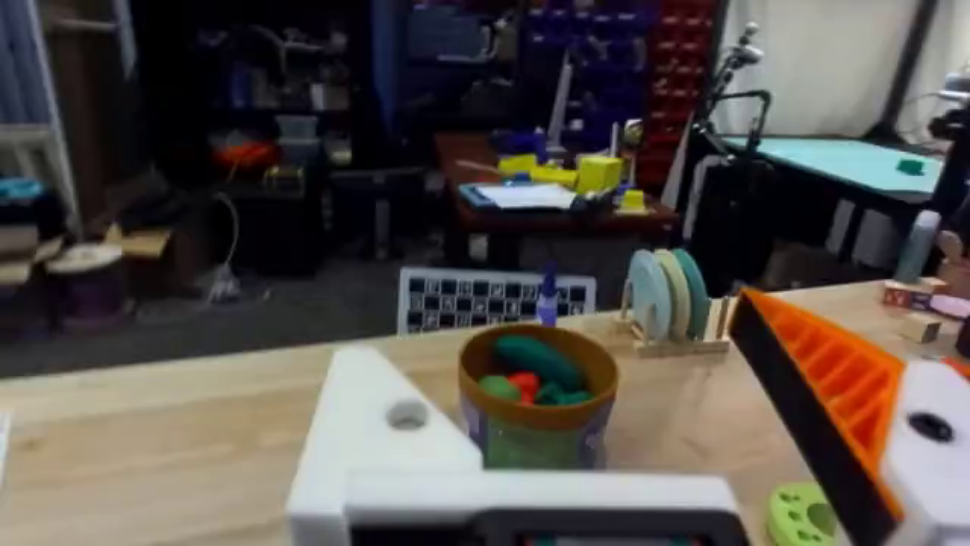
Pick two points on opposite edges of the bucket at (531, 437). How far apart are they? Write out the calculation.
Real span ≈ 12.4 cm
Edge pixels: (461, 396), (614, 396)
Span in pixels = 614 − 461 = 153 px
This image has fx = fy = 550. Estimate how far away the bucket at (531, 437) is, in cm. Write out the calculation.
Depth = focal length × real span ÷ span in pixels = 550 × 12.4 ÷ 153 = 44.6 cm
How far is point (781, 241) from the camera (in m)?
2.449
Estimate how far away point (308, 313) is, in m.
2.791
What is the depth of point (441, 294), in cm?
179.6
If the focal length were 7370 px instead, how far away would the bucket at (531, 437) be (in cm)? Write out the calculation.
Depth = focal length × real span ÷ span in pixels = 7370 × 12.4 ÷ 153 = 597.3 cm
